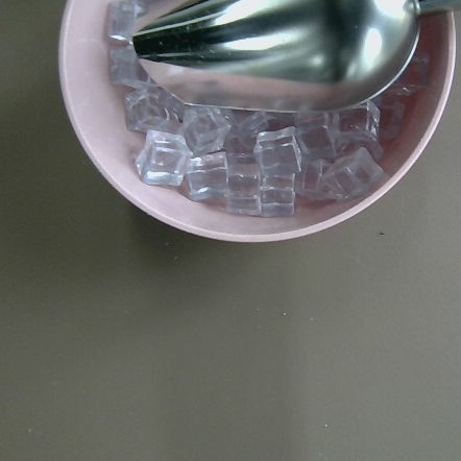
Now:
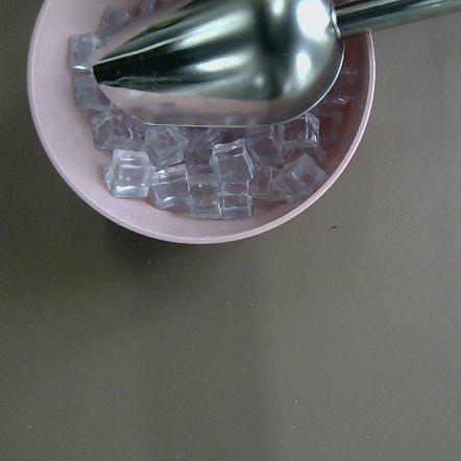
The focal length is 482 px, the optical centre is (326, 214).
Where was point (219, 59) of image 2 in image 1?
[276, 34]
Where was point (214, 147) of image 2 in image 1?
[258, 135]
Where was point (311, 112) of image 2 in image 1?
[373, 100]
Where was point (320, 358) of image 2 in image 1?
[357, 379]
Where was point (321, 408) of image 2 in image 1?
[355, 436]
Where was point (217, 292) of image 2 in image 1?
[248, 297]
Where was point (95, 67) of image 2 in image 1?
[135, 37]
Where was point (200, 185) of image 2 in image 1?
[241, 175]
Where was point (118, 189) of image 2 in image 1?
[149, 174]
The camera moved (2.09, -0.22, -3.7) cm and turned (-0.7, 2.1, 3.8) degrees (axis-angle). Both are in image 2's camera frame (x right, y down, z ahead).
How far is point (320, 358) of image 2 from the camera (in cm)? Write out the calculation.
In image 1: (357, 379)
Lens distortion: small
With the camera's turn undone = (357, 379) rotated by (0.7, -2.1, -3.8) degrees = (350, 370)
Parallax in x = 350 - 320 = 30 px
Pixels from centre = 350 - 326 = 24 px
Depth = (focal length × move right - pixels from centre × move ahead) / parallax = (482 × 2.09 - 24 × (-3.7)) / 30 = (1007.38 - (-88.8)) / 30 = 1096.18 / 30 = 36.5 cm
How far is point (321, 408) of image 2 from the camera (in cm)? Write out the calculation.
In image 1: (355, 436)
Lens distortion: small
With the camera's turn undone = (355, 436) rotated by (0.7, -2.1, -3.8) degrees = (352, 427)
Parallax in x = 352 - 321 = 31 px
Pixels from centre = 352 - 326 = 26 px
Depth = (focal length × move right - pixels from centre × move ahead) / parallax = (482 × 2.09 - 26 × (-3.7)) / 31 = (1007.38 - (-96.2)) / 31 = 1103.58 / 31 = 35.6 cm
